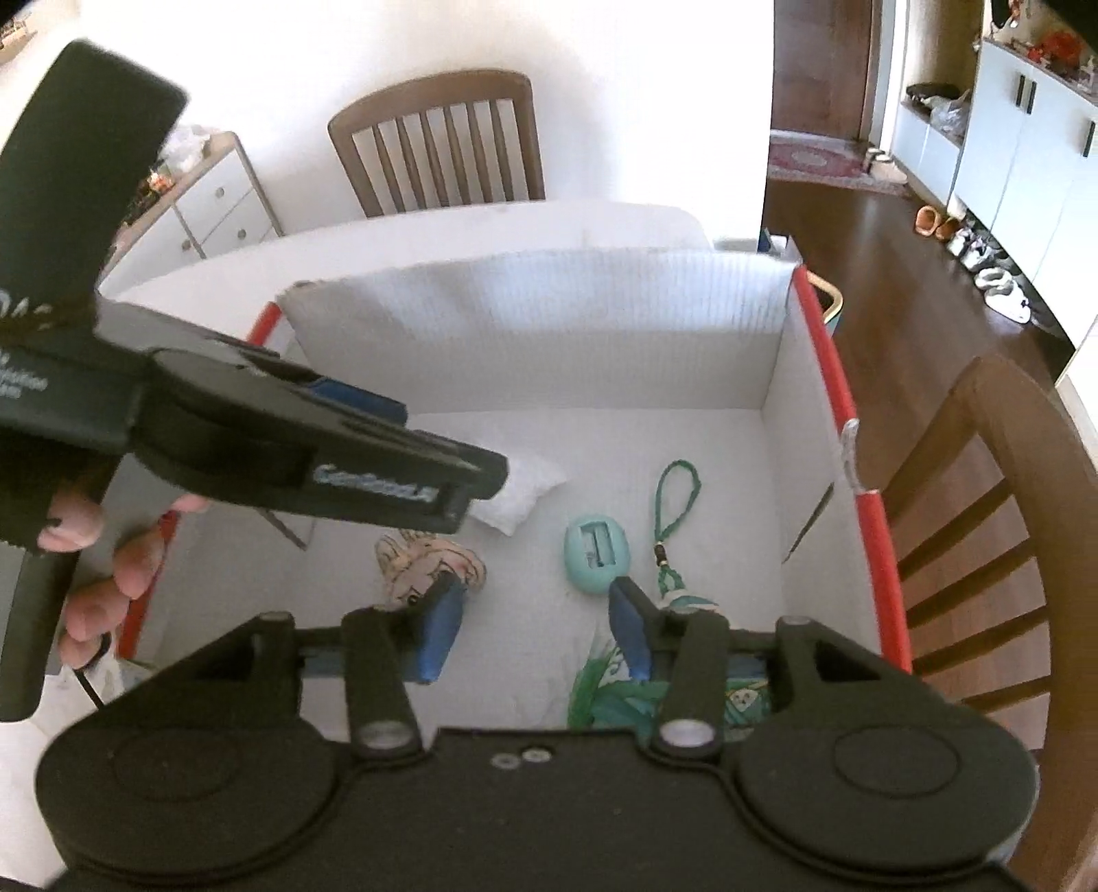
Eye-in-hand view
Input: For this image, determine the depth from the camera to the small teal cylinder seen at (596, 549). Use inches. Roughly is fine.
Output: 9
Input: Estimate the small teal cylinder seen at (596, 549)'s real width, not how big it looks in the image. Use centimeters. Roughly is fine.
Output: 3
